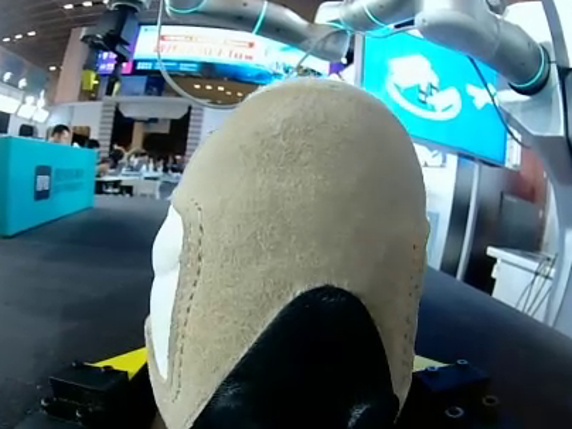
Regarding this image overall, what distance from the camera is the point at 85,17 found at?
4798 mm

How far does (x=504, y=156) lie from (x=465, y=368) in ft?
6.902

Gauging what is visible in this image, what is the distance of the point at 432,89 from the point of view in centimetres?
147.4

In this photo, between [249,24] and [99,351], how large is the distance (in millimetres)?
730

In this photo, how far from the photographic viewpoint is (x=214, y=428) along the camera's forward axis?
44 mm

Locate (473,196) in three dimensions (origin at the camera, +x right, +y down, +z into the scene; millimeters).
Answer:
(1237, -140, 1699)

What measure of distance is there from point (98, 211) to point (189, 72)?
6.707 meters

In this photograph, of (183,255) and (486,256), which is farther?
(486,256)

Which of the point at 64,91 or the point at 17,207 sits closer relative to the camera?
the point at 17,207

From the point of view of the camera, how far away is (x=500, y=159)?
1571 mm

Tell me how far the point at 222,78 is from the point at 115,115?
8.412ft

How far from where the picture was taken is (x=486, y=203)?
1.685m

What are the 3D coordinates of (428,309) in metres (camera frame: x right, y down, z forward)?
(0.143, 0.092, 0.264)

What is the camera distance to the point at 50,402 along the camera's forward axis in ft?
0.143

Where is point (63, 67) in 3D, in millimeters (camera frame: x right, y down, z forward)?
(-5171, -3630, 4991)

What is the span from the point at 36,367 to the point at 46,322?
0.052 meters

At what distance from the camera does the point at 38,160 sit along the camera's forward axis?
1.134 feet

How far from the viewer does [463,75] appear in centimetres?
151.1

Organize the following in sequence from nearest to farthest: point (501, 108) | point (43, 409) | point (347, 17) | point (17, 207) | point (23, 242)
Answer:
point (43, 409)
point (23, 242)
point (17, 207)
point (501, 108)
point (347, 17)

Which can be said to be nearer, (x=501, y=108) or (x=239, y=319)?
(x=239, y=319)

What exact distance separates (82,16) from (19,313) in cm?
814.5

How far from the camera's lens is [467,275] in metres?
1.782

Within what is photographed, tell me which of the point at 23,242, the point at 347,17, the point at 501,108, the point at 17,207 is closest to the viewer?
the point at 23,242
